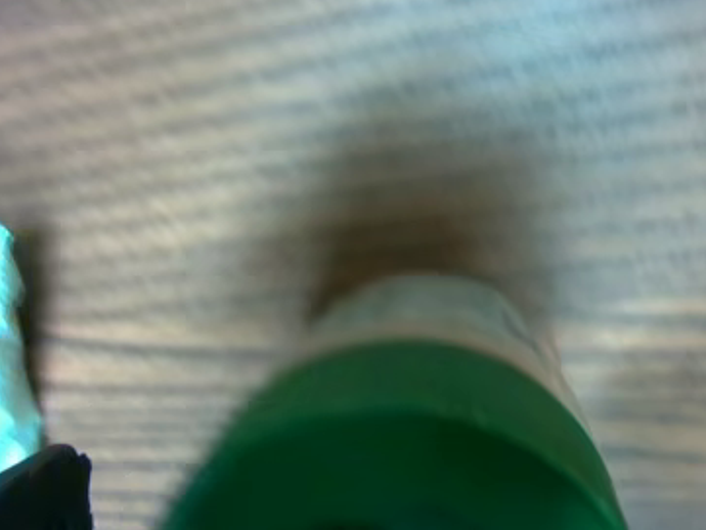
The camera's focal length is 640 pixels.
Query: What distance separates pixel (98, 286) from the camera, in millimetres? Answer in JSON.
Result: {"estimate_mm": 170}
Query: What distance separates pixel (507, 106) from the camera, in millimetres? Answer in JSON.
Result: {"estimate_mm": 146}
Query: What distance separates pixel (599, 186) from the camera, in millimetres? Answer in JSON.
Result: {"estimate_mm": 145}
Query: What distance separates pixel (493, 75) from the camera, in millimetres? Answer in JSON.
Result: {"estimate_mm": 146}
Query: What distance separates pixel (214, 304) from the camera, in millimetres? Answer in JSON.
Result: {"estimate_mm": 166}
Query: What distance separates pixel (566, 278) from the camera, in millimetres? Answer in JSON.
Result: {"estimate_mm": 150}
